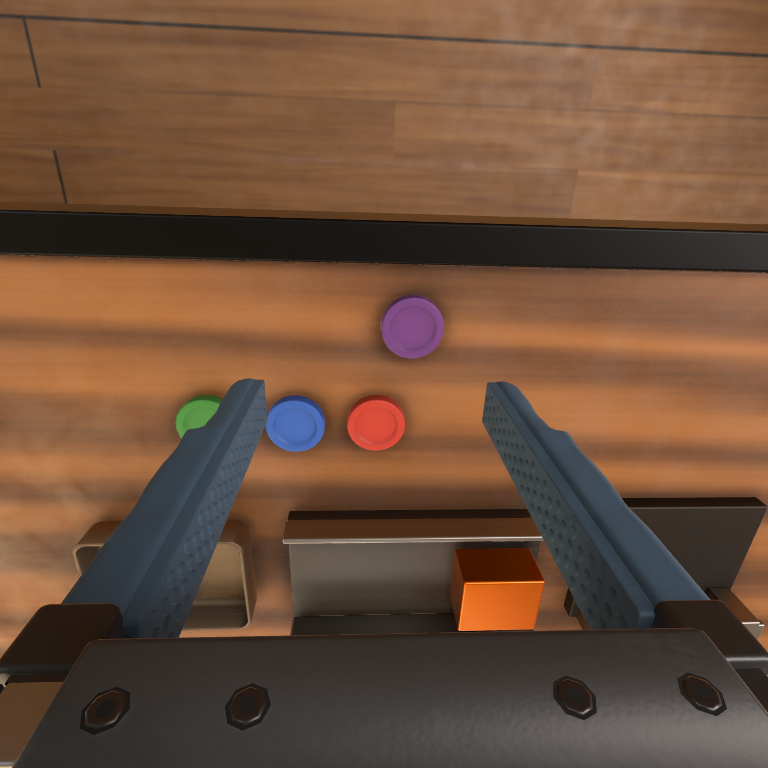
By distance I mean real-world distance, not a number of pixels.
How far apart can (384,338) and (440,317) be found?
38 mm

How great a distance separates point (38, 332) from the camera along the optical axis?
287 millimetres

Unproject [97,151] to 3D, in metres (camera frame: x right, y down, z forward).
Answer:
(-0.642, -0.521, 1.013)

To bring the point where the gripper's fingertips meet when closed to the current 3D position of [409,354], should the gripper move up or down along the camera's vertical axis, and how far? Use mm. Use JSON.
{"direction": "up", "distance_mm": 25}

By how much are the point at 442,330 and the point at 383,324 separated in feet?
0.124

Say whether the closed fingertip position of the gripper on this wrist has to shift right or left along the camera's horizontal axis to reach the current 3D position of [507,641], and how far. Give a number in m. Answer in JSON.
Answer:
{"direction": "right", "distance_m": 0.019}

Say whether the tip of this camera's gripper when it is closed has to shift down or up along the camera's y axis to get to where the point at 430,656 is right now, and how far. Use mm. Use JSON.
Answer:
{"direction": "down", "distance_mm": 27}

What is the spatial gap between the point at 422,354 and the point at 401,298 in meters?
0.039

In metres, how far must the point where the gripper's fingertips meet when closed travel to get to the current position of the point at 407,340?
0.130

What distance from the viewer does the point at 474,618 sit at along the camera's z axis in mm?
338

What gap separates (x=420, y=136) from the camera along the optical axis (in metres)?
1.033

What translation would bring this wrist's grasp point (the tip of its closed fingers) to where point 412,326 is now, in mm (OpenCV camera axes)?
(21, -43, 120)

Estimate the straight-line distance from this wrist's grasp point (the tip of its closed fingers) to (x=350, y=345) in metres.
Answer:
0.138

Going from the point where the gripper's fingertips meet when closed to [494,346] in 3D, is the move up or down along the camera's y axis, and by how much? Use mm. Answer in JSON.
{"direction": "up", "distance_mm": 32}

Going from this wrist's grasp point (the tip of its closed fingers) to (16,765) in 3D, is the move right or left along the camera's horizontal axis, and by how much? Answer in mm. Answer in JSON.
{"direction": "left", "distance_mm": 33}

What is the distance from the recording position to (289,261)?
0.912 ft

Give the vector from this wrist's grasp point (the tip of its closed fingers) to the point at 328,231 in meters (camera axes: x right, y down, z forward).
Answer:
(-0.030, -0.096, 0.099)

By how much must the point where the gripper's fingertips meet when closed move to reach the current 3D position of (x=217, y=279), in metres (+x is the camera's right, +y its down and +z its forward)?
(-0.100, -0.071, 0.111)

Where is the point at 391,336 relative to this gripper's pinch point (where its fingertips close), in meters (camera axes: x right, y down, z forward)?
(0.008, -0.037, 0.121)

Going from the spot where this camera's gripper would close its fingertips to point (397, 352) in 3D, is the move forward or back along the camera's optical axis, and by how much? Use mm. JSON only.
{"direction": "forward", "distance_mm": 125}
